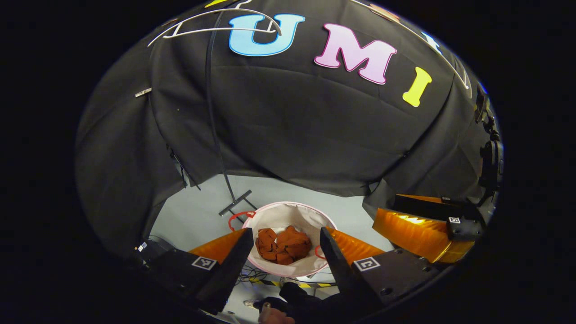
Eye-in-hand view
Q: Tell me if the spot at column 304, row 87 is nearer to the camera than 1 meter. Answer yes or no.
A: yes
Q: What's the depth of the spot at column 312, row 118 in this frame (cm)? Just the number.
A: 66
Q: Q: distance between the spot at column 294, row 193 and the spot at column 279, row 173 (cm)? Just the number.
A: 24
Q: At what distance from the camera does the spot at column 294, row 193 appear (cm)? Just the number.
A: 113
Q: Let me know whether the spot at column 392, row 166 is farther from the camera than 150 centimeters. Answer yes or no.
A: no
